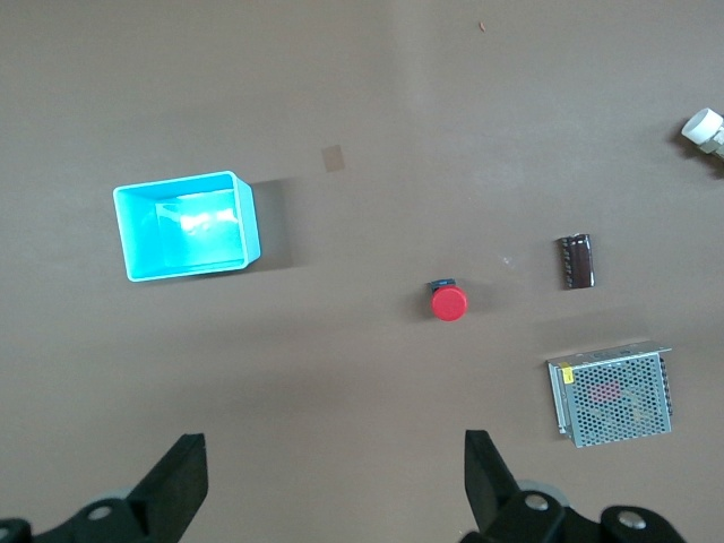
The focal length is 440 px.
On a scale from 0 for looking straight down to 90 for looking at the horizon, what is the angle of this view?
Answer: 7°
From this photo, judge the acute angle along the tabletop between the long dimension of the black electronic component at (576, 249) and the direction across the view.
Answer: 83°
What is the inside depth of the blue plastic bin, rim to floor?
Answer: 0.069 m
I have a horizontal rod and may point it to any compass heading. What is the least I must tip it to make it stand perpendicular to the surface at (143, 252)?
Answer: 5°
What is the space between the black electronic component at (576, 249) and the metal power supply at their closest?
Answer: 0.078 m
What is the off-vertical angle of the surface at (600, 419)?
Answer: 88°
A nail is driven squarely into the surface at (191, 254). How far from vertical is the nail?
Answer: 1°
